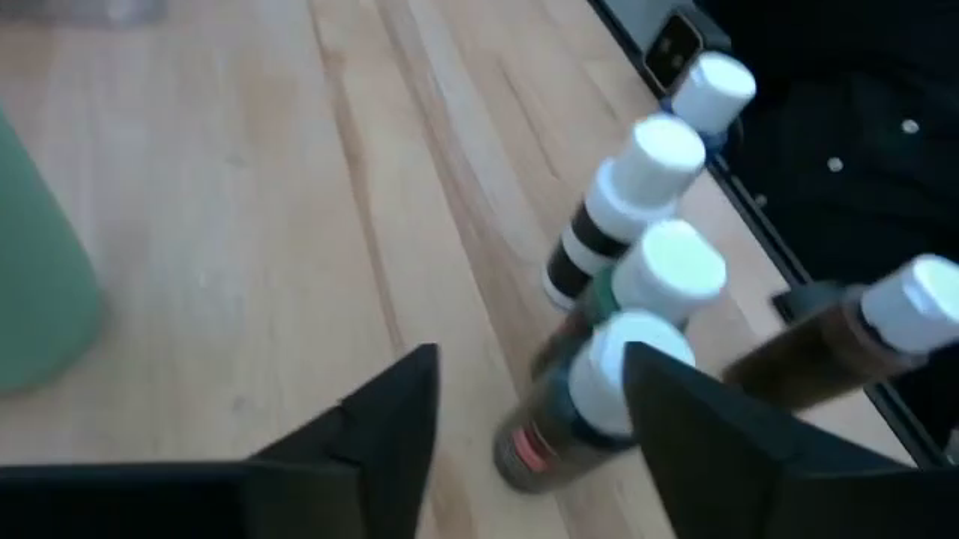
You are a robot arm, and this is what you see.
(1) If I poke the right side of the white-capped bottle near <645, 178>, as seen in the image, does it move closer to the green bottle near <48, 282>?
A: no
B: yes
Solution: B
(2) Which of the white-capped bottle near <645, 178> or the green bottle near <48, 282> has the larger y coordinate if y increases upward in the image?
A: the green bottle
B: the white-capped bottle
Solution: B
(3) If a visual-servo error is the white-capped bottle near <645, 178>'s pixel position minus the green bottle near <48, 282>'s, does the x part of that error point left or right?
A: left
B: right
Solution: B
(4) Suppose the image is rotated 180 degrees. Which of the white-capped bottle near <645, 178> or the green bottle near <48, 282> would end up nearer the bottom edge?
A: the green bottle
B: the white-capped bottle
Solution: B
